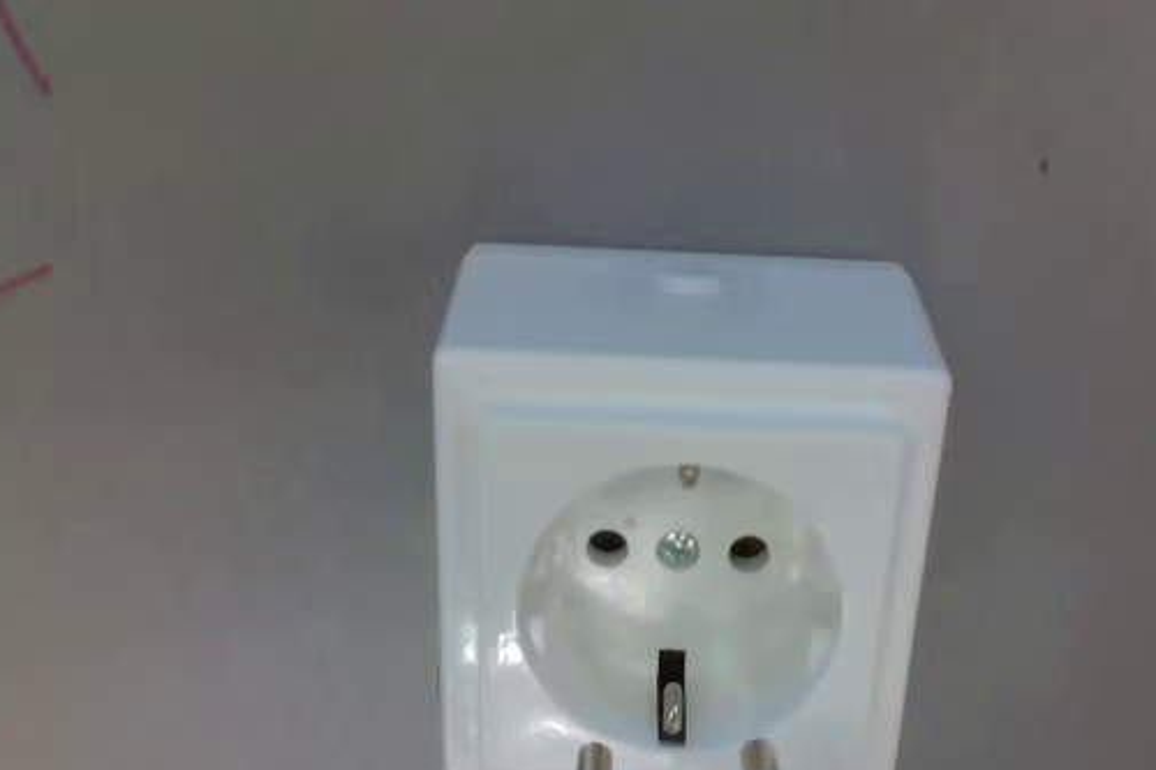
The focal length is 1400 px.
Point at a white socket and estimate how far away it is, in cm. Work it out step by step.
Location: (687, 445)
Endpoints: (441, 511), (926, 530)
Span in the image = √((926 − 441)² + (530 − 511)²) = 485 px
True span ≈ 5.7 cm
Distance = focal length × true span / span in the image = 1400 × 5.7 / 485 = 16.5 cm
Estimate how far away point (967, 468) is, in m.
0.21
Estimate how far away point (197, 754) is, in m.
0.24
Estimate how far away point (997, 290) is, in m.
0.20
